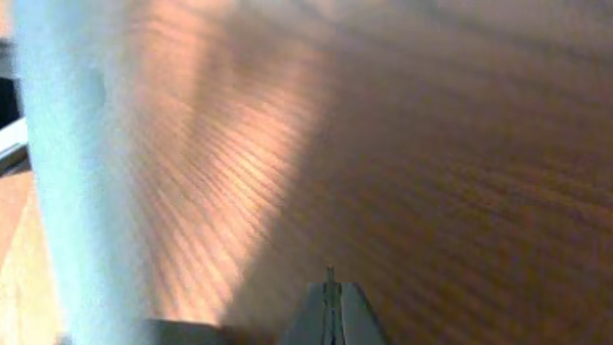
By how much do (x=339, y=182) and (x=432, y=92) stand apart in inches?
2.47

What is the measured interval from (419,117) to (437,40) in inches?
1.35

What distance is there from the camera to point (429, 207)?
20.0 cm

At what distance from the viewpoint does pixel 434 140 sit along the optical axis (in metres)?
0.20

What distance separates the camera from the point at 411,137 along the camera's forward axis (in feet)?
0.71

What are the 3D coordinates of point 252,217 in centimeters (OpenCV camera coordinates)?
(-2.9, 2.5, 29.6)

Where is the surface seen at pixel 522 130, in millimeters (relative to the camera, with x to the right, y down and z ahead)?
(74, -14, 175)

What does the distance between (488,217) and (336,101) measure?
0.11 meters

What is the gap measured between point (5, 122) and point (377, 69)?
0.17 meters

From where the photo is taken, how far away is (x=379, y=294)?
21.0 cm

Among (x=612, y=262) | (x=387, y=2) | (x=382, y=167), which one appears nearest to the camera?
(x=612, y=262)

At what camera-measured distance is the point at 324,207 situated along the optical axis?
25.0cm

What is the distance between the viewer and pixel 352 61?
26.0 centimetres

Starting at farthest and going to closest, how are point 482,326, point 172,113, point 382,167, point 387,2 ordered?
point 172,113
point 387,2
point 382,167
point 482,326

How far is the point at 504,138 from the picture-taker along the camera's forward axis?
0.589 ft

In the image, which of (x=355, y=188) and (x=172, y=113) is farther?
(x=172, y=113)

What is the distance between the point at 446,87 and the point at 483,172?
0.137ft

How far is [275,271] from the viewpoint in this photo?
26.5 cm

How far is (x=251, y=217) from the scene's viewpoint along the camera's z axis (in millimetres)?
298

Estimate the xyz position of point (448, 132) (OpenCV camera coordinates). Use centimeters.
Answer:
(5.6, -1.6, 20.0)

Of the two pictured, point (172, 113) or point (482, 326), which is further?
point (172, 113)

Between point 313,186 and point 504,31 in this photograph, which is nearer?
point 504,31

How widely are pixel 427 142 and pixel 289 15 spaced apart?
0.16 metres
